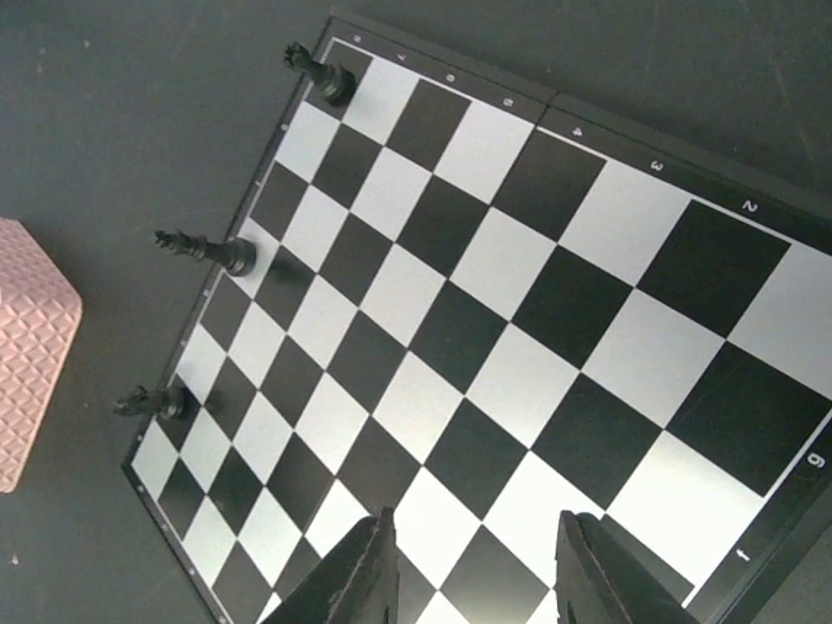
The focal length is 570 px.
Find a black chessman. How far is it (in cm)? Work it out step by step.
Pixel: (335, 82)
Endpoints: (292, 44), (349, 97)
Size in pixels = sqrt((349 - 292)**2 + (97 - 44)**2) = 78 px
Actual size ~ 3.2 cm
Distance from the camera = focal length * actual size / size in pixels = 570 * 3.2 / 78 = 23.4 cm
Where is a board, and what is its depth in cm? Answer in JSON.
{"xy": [509, 316], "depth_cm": 20.0}
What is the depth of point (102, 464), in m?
0.366
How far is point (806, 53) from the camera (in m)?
0.173
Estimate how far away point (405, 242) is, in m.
0.229
